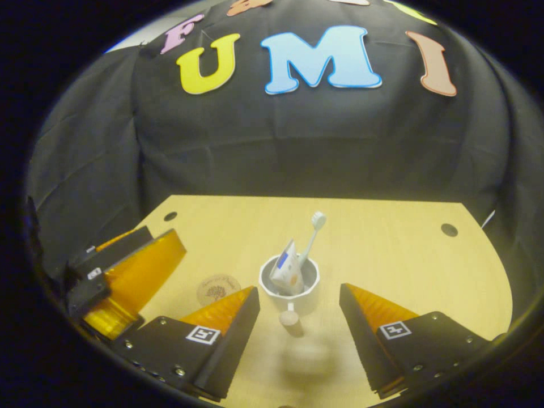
Q: How far from the camera would you say the spot at pixel <307, 85> is (mm)?
A: I'd say 426 millimeters.
Q: Does the round cork coaster seen at <217, 288> lie farther from the camera than the white ceramic cup seen at <302, 301>?
A: yes
Q: From where this photo was taken, how far away is the spot at pixel <181, 146> (mm)?
A: Around 704 millimeters.
Q: How far from the round cork coaster seen at <217, 288> is the white ceramic cup seen at <302, 301> (mm)?
A: ~183 millimeters
Q: Give me the depth of the spot at pixel <147, 210>. Use mm.
A: I'd estimate 971 millimeters.
